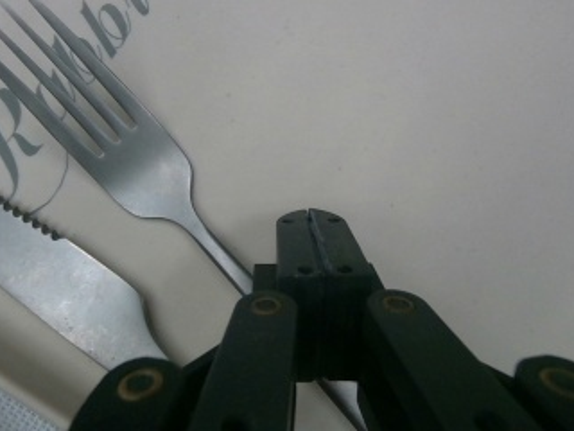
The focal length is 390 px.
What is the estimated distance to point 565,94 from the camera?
12.7 cm

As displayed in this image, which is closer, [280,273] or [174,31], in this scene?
[280,273]

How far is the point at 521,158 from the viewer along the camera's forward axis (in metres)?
0.124

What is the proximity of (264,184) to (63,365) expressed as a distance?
7.5 centimetres

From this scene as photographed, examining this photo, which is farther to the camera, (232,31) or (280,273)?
(232,31)

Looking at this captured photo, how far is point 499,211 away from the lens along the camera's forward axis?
0.121 meters

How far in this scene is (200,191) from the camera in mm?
113

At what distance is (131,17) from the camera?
115mm

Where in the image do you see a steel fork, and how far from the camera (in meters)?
(139, 171), 0.111 meters

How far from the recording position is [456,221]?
120 millimetres

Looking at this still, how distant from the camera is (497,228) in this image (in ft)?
0.396

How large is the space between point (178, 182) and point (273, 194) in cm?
2.8

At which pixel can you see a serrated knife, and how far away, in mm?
(31, 270), 105 mm

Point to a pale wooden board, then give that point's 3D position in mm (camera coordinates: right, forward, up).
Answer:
[478,135], at (60, 123, 25)

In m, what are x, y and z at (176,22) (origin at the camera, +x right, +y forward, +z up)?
(-0.033, 0.117, 0.058)

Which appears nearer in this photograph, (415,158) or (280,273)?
(280,273)

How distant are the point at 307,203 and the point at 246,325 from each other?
5.7 cm

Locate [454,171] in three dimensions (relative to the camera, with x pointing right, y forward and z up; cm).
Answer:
(5.2, 12.1, 1.4)

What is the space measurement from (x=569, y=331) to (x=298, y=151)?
0.098m

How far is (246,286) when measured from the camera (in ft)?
0.363
